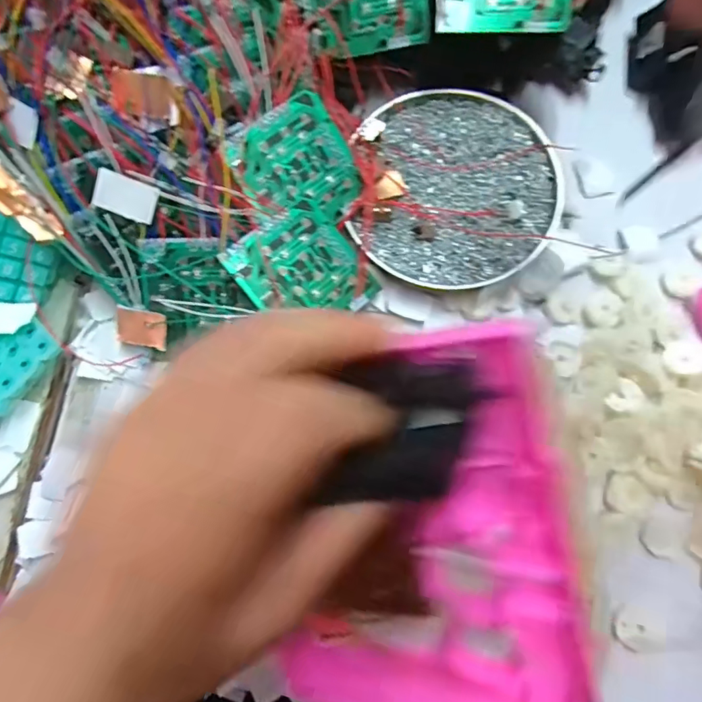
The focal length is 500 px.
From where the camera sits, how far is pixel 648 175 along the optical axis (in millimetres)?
338

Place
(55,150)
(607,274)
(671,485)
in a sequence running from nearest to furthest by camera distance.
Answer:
1. (55,150)
2. (671,485)
3. (607,274)

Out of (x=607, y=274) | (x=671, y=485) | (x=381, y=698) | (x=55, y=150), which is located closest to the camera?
(x=381, y=698)

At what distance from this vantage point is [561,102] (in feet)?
1.170

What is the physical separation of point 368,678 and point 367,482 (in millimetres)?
121

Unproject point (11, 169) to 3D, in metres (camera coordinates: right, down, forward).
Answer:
(-0.174, -0.093, 0.257)

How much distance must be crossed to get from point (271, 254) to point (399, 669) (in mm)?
216

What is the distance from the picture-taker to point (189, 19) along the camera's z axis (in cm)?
26.6

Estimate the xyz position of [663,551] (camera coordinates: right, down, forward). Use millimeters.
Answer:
(177, 113, 283)

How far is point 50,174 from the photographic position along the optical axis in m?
0.263

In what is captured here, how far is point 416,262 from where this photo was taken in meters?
0.316

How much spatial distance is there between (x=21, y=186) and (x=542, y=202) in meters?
0.297

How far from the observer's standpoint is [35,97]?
0.247m

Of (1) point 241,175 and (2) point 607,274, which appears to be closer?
(1) point 241,175

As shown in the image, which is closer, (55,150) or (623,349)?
(55,150)

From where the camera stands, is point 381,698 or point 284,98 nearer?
point 381,698

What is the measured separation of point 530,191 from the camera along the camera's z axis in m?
0.317

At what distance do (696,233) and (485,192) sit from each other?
5.53 inches

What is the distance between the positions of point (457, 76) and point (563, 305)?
0.187m

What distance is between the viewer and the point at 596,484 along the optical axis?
29.2cm

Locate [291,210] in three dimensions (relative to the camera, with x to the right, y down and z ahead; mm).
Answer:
(-35, -83, 295)

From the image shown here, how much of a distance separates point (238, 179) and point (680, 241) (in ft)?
0.926

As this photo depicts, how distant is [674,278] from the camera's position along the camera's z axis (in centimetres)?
31.7
